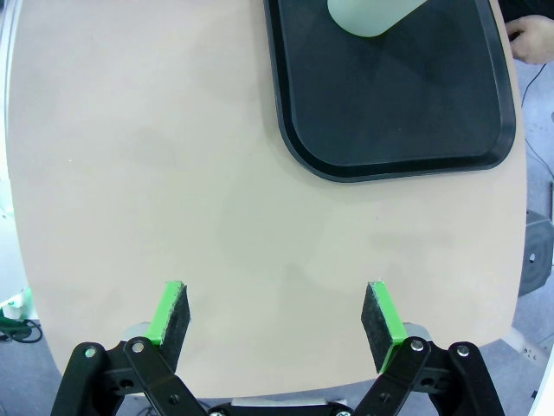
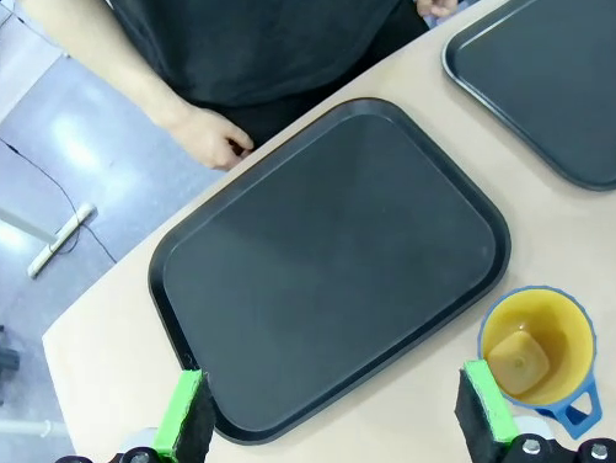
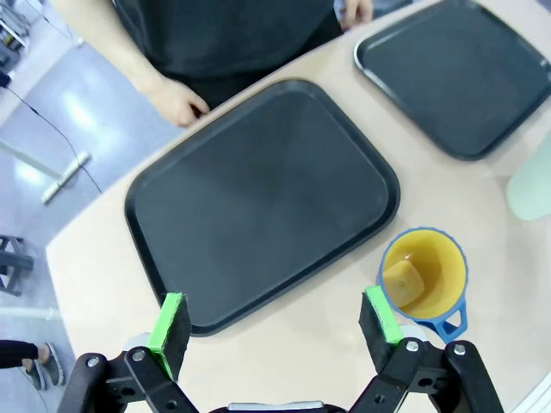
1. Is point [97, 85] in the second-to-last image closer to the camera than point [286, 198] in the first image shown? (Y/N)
N.
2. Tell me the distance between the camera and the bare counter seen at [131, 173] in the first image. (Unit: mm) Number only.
275
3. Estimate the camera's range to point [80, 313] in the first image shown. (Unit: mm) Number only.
293
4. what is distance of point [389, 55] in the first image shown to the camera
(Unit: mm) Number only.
264
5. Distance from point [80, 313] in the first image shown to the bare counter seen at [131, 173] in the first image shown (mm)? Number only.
173
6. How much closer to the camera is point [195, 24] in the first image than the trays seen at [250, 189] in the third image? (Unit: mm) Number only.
154
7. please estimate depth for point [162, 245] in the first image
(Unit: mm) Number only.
287
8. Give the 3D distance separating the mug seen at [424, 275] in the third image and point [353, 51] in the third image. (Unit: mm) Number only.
347
